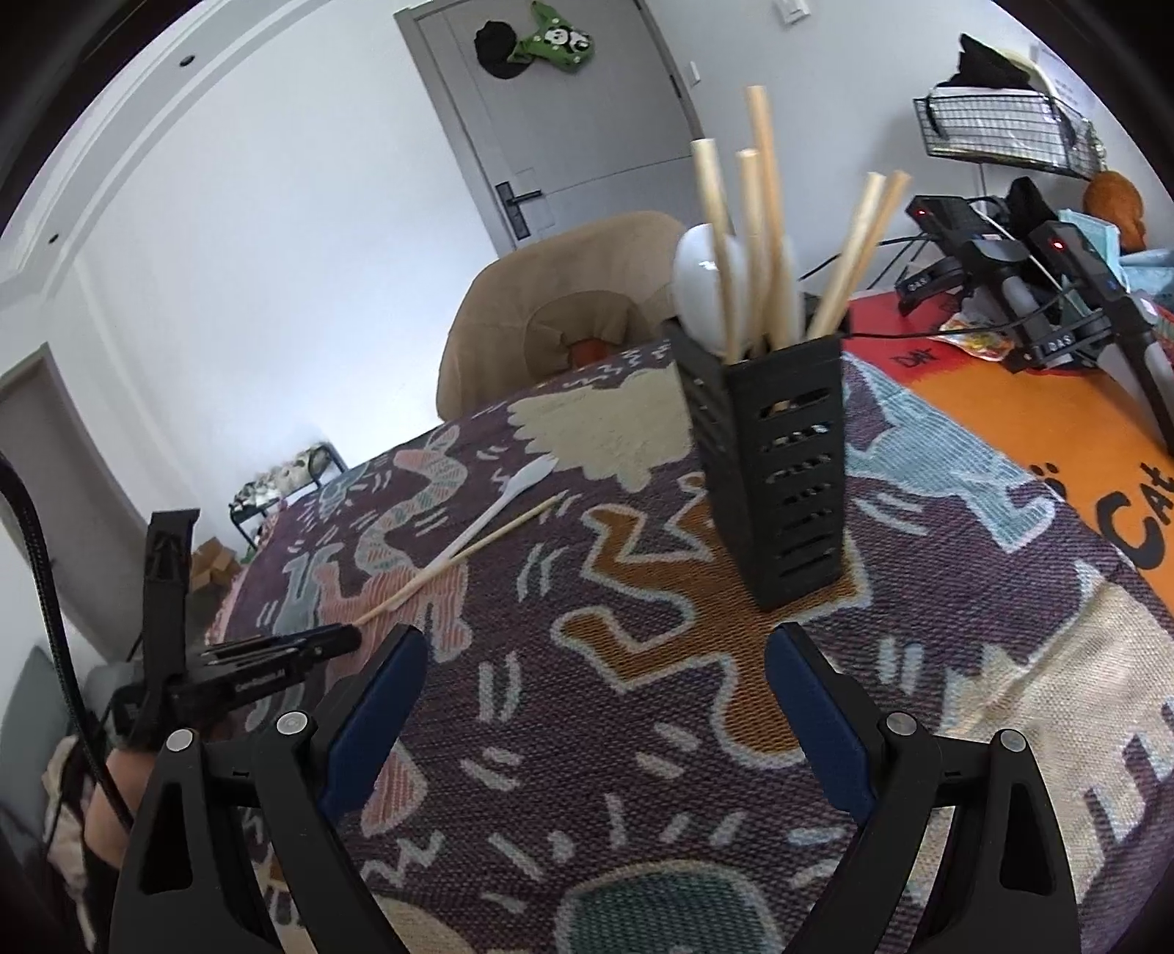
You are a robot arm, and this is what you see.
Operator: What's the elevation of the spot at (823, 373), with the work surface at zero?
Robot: About 10.7 centimetres
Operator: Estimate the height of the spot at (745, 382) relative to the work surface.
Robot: About 11.3 centimetres
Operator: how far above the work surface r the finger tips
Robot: About 7.4 centimetres
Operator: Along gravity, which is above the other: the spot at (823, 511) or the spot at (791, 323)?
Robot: The spot at (791, 323)
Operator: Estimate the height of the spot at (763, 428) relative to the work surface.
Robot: About 9.5 centimetres
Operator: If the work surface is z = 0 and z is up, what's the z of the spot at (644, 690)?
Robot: About 0.0 centimetres
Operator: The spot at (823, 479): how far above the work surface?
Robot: About 6.5 centimetres
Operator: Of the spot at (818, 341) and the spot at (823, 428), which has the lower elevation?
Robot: The spot at (823, 428)
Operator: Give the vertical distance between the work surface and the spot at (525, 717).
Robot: About 0.0 centimetres
